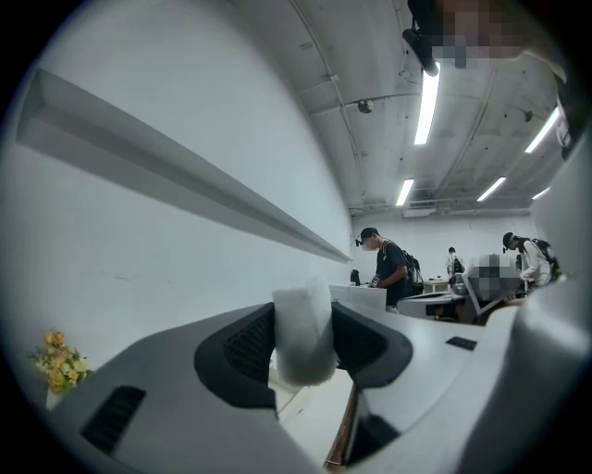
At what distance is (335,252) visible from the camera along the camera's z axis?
102.09 inches

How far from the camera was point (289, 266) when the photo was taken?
1.174m

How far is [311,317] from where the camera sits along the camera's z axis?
8.2cm

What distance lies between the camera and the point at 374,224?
176.02 inches

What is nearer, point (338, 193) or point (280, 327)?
point (280, 327)

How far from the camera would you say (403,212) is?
3.863 m

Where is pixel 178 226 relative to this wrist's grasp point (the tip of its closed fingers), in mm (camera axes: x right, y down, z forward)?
(-470, -93, 335)

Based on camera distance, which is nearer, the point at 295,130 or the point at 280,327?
the point at 280,327

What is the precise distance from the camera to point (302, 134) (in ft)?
3.978

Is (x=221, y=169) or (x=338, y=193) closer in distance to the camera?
(x=221, y=169)

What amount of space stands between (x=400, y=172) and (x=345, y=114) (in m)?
2.171

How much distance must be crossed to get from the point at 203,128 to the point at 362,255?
5030 mm

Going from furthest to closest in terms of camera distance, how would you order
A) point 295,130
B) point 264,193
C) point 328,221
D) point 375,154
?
point 375,154 → point 328,221 → point 295,130 → point 264,193

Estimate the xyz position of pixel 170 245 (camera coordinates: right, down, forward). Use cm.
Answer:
(-47.3, 3.4, 41.2)

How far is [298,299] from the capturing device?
86 mm

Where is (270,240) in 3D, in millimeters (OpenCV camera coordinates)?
(-193, 25, 963)

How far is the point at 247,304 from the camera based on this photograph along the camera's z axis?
72.5 cm

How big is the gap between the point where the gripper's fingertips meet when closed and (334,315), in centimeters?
2.8

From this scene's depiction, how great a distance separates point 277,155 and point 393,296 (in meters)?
1.533

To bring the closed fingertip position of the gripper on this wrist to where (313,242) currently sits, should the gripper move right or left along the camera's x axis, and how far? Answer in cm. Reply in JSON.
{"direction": "right", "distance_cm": 17.5}

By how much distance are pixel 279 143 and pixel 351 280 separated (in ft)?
15.014

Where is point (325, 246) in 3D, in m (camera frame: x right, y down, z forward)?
(0.408, 0.154, 2.091)

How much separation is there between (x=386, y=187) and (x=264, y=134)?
372.8 cm

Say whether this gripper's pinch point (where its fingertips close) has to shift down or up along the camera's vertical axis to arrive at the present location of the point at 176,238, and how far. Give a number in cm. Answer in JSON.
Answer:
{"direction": "up", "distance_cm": 4.7}

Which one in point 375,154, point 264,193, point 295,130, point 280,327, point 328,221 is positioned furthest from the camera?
point 375,154

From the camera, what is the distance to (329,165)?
7.420 ft

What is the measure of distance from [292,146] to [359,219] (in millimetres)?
4358
